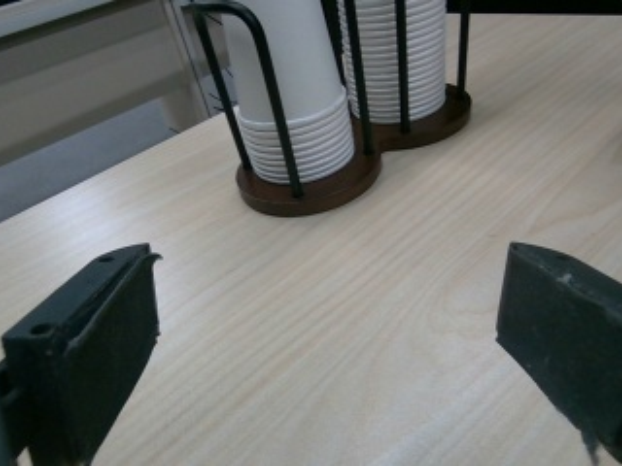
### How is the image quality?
Slightly soft and grainy

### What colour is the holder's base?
The holder's base is dark brown.

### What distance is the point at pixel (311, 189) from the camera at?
Around 11 inches.

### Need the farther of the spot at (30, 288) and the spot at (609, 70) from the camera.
The spot at (609, 70).

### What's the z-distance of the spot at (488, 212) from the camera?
Around 10 inches.

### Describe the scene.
Two dark gripper fingers reach in from the left and right over a light wood-grain surface. Beyond them, stacks of white cups or lids stand in a holder with a dark brown base and black bars. A grey area is visible past the edge of the surface at the upper left.

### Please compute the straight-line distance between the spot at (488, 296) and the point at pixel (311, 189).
Around 5 inches.

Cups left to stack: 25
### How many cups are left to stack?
25 cups

